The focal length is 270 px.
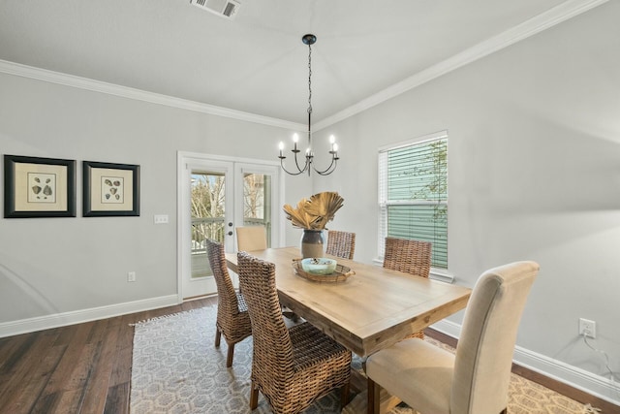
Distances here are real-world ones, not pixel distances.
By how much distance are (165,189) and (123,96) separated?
121 centimetres

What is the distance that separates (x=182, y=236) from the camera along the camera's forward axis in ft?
12.0

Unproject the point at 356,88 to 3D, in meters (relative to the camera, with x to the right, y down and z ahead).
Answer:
(0.57, -1.46, 3.30)

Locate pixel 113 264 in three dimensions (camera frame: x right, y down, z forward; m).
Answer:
(-2.36, 0.69, 3.23)

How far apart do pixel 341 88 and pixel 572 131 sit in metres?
2.23

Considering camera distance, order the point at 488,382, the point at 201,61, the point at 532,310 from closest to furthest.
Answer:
1. the point at 488,382
2. the point at 532,310
3. the point at 201,61

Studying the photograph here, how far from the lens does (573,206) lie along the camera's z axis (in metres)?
1.97

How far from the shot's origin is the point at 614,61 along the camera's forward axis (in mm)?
1806

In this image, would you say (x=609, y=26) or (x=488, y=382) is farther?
(x=609, y=26)

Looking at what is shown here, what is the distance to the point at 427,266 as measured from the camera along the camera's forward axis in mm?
2150

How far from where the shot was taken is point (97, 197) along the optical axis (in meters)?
3.14

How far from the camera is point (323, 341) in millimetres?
1698

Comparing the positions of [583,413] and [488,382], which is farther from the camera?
[583,413]

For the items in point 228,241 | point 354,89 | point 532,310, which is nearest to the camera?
point 532,310

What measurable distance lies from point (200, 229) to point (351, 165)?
2394mm

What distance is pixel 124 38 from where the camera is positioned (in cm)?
231

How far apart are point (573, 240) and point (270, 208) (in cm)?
363

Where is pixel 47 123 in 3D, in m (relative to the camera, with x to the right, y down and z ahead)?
(-2.83, -0.90, 2.90)

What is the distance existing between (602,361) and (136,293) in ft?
14.6

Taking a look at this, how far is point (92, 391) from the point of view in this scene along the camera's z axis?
1916 mm

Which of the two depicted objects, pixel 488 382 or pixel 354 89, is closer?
pixel 488 382

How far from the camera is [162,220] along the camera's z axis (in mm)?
3537

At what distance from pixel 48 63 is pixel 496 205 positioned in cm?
454
